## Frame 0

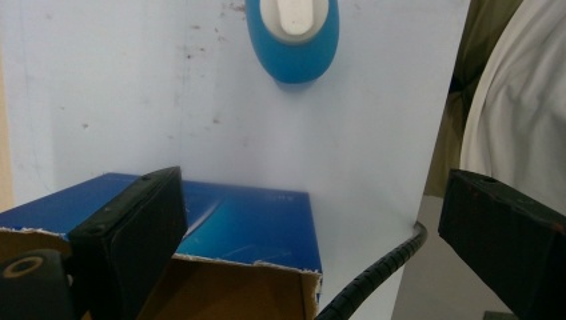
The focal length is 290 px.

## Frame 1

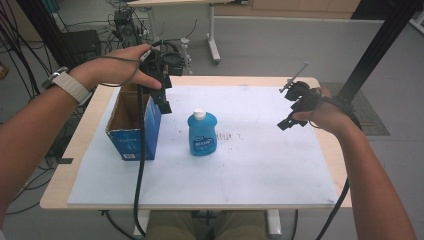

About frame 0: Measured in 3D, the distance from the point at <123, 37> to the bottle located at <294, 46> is 26.0 centimeters.
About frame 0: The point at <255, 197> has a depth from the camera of 31.6 centimeters.
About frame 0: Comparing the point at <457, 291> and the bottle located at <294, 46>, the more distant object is the point at <457, 291>.
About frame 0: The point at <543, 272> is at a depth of 6.2 centimeters.
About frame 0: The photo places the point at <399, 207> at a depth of 35.7 centimeters.
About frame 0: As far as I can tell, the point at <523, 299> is 6.8 centimeters from the camera.
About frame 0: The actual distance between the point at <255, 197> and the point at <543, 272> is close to 26.9 centimeters.
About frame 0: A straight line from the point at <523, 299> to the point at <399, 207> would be 30.4 centimeters long.
